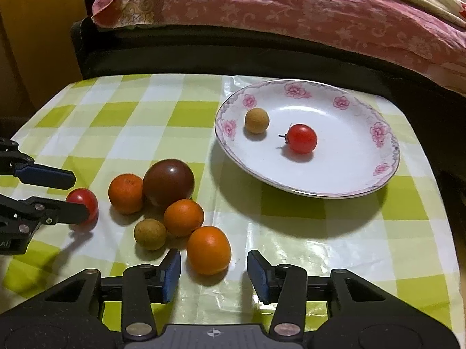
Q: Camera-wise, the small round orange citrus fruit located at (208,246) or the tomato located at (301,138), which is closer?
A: That would be the small round orange citrus fruit.
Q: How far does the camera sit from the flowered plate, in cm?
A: Its depth is about 22.2 cm.
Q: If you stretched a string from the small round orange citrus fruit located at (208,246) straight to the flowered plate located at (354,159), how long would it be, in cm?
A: It's about 16.7 cm.
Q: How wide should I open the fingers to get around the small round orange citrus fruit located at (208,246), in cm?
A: Maybe 3.0 cm.
